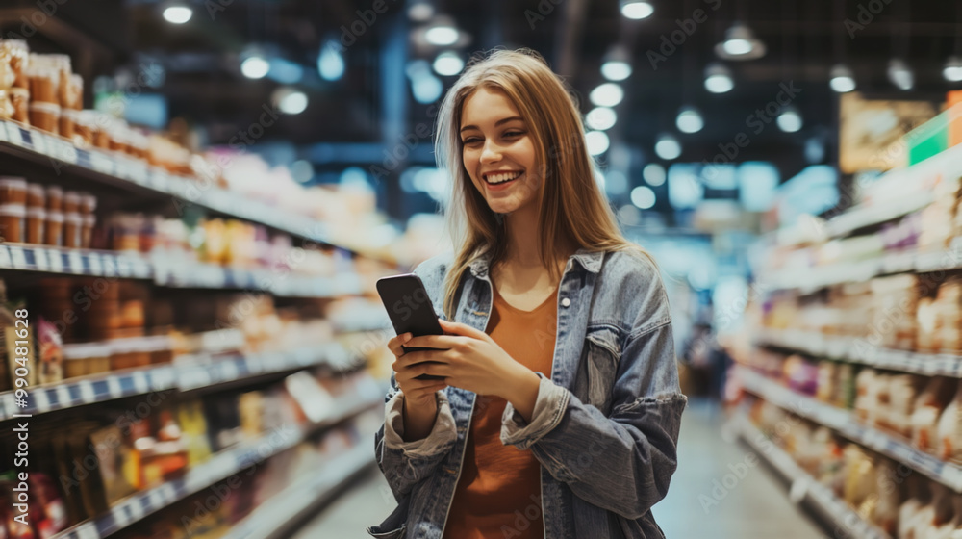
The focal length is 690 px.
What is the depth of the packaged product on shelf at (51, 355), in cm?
225.8
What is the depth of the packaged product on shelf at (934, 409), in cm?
306.6
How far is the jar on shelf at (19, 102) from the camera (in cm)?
210.5
